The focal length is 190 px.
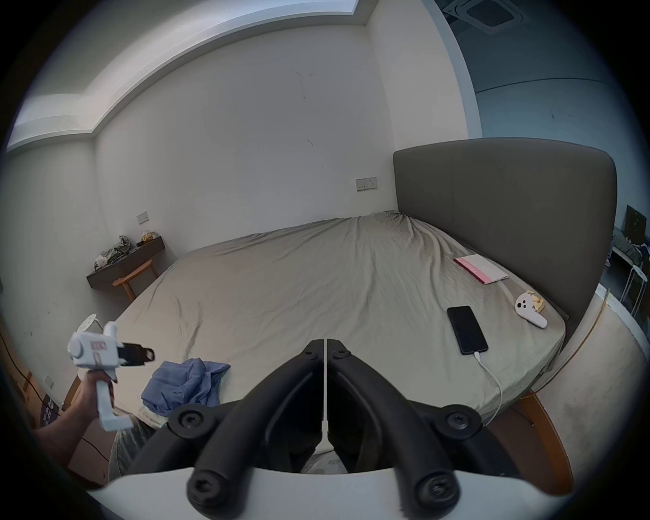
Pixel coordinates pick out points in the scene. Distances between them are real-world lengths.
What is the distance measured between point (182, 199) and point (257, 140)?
0.844 meters

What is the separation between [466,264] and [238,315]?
2.909 feet

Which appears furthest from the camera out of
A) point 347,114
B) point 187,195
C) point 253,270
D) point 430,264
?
point 187,195

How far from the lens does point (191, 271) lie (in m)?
1.079

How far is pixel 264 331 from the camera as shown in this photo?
1.744ft

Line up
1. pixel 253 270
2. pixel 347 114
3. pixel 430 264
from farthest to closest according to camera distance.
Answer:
pixel 347 114 → pixel 253 270 → pixel 430 264

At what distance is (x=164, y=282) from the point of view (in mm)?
988

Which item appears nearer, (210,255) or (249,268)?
(249,268)

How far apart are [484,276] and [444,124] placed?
786 mm

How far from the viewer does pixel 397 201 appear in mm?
1471

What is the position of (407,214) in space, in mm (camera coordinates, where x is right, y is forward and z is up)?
(626, 1352, 352)

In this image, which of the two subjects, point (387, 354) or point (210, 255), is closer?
point (387, 354)

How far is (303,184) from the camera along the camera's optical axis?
55.93 inches

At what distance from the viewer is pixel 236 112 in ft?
3.660

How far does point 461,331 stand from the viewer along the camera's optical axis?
39.0 cm

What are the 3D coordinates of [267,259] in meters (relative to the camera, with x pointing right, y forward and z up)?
(-0.314, 1.026, 0.007)

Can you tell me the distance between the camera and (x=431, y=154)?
844mm

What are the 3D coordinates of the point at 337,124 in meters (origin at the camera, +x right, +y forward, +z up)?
(0.091, 1.238, 1.040)

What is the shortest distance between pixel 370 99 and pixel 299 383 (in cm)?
175.5

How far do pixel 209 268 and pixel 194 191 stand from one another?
31.37 inches

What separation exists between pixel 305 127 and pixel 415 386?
5.255ft

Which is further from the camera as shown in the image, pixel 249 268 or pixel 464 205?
pixel 249 268

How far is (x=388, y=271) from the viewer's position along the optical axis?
720 millimetres
